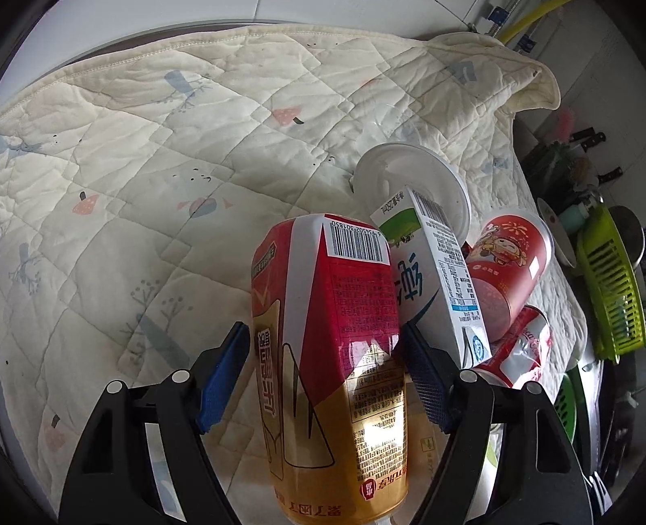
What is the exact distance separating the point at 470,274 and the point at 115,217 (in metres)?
0.258

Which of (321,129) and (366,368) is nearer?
(366,368)

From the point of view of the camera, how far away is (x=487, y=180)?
327 mm

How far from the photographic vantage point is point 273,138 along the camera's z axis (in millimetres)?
215

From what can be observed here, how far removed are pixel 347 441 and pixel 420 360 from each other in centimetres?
4.2

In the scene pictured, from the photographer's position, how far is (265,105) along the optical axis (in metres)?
0.210

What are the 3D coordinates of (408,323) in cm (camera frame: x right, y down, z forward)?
(3.8, 2.7, 10.5)

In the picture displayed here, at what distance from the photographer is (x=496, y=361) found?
0.121 m

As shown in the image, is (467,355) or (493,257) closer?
(467,355)

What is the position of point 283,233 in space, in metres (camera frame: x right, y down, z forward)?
(-0.016, -0.012, 0.101)

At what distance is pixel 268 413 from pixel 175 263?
110 millimetres

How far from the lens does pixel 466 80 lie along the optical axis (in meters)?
0.230

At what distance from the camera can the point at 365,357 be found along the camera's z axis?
85 mm

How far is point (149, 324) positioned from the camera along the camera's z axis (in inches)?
4.74

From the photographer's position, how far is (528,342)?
0.423 ft

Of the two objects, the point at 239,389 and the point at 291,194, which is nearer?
the point at 239,389

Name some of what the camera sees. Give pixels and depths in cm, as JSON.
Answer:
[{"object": "white milk carton", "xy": [432, 275], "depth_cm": 11.0}, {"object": "red paper cup", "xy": [509, 267], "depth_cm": 13.7}]

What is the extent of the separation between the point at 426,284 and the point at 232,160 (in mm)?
182
